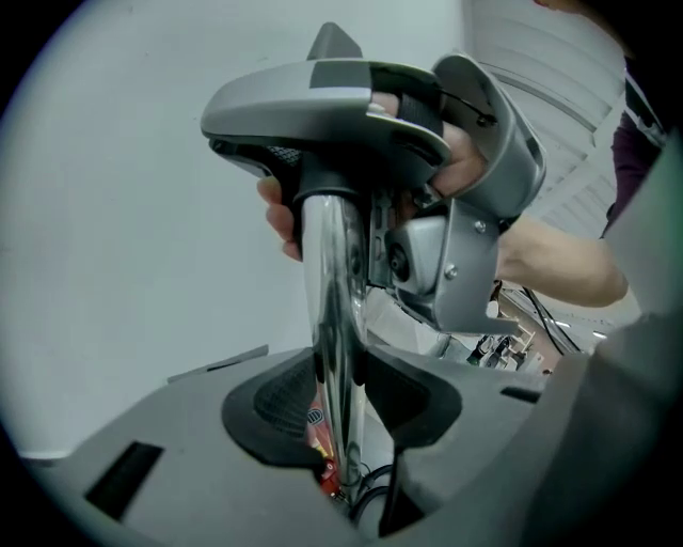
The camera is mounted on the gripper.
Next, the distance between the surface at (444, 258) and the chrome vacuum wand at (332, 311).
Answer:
Straight line: 6 centimeters.
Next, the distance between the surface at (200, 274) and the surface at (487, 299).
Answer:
Straight line: 31 centimeters.
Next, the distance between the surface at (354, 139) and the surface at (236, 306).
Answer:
Straight line: 32 centimeters.
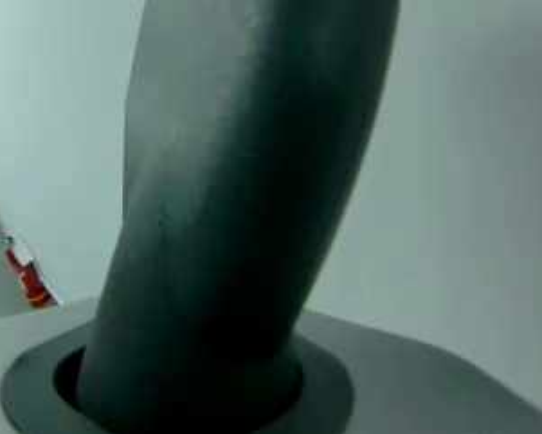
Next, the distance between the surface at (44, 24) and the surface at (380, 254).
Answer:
Straight line: 52 centimeters.
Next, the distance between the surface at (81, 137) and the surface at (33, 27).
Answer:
Straight line: 25 centimeters.
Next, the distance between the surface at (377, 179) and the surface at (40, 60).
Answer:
Straight line: 52 centimeters.
